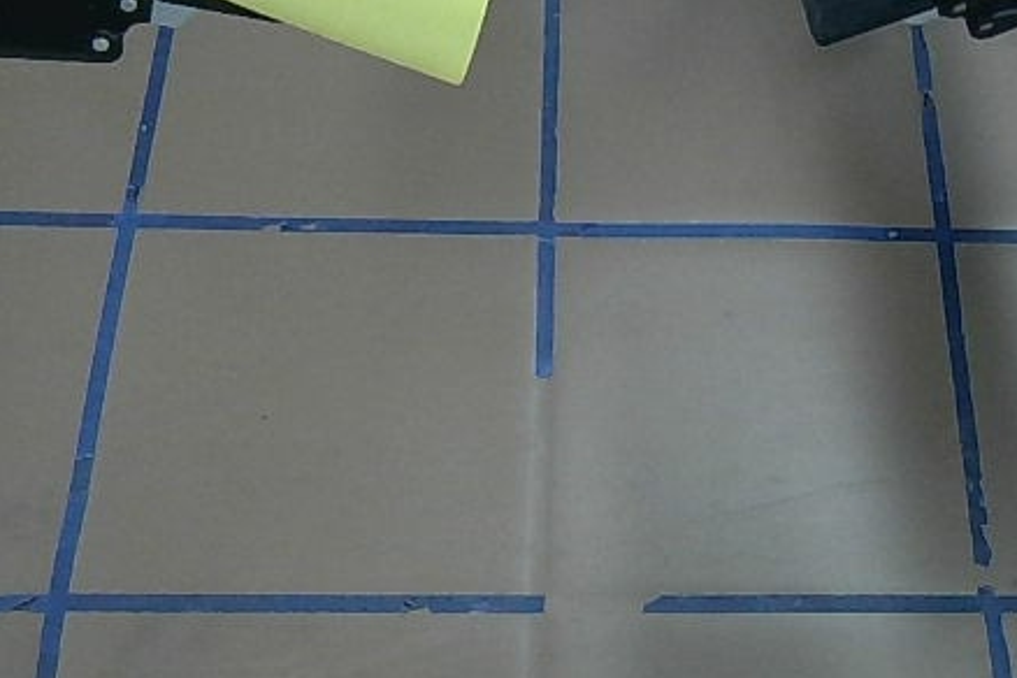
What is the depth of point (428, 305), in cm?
94.1
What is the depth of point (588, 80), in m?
1.03
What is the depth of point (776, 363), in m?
0.93
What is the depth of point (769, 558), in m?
0.87
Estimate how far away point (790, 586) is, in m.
0.86
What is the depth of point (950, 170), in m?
1.00
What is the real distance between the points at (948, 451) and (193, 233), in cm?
45.9
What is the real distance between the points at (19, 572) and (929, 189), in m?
0.57
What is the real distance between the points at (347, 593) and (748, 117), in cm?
39.6
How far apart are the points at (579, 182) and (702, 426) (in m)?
0.18
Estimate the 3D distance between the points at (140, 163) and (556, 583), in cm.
37.4
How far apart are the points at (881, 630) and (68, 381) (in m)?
0.47
